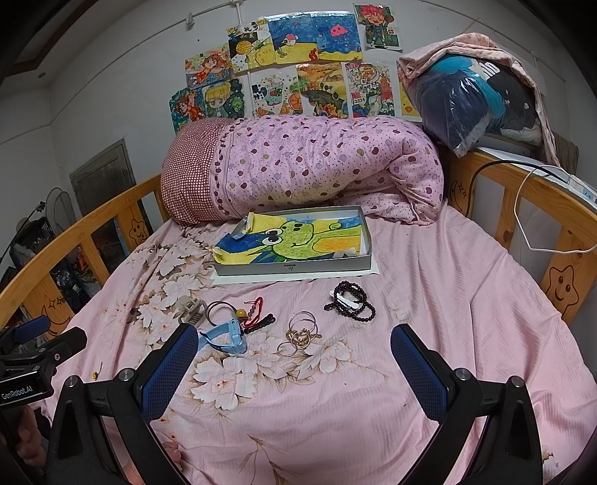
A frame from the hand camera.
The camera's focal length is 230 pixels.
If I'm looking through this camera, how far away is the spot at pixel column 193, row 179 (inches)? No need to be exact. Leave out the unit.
27
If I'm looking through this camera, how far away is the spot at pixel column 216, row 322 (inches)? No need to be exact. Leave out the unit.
15
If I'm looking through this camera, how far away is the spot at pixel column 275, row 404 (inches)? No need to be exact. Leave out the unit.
10
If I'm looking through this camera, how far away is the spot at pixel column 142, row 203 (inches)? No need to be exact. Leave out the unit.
58
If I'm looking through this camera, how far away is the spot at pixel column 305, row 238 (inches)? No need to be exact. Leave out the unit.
23
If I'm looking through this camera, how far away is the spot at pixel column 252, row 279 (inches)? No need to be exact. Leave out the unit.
19
